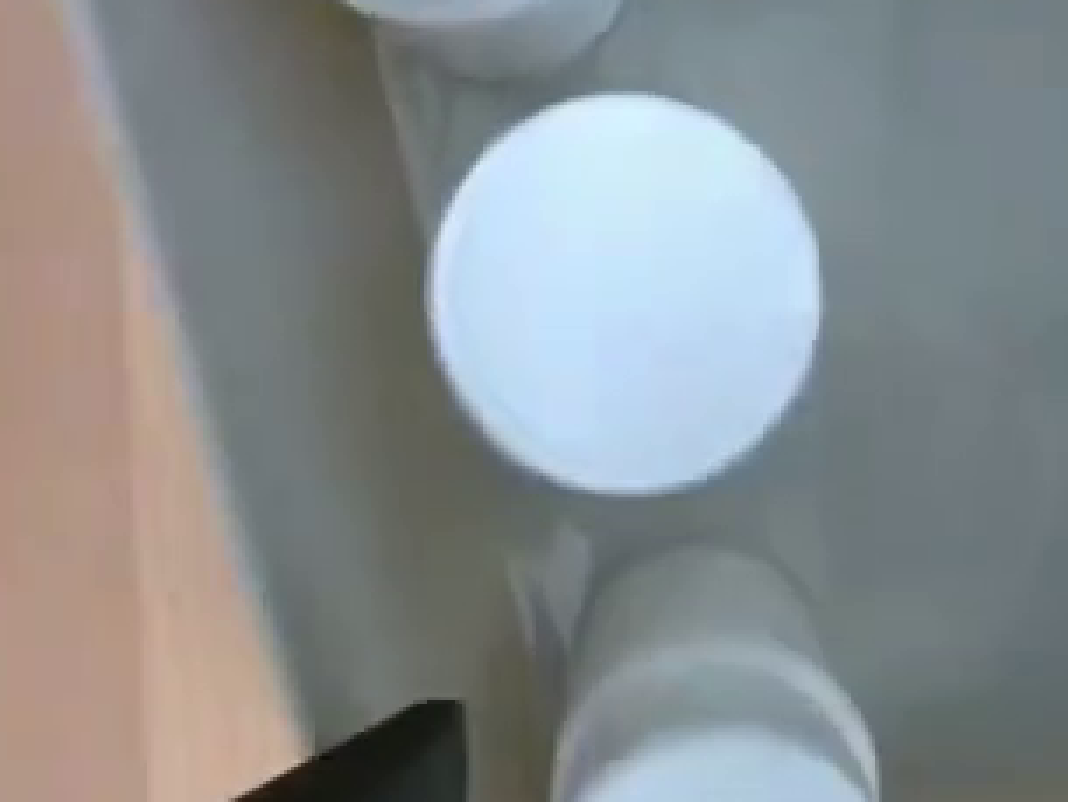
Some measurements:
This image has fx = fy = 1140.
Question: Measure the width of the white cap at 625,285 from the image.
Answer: 3.5 centimetres

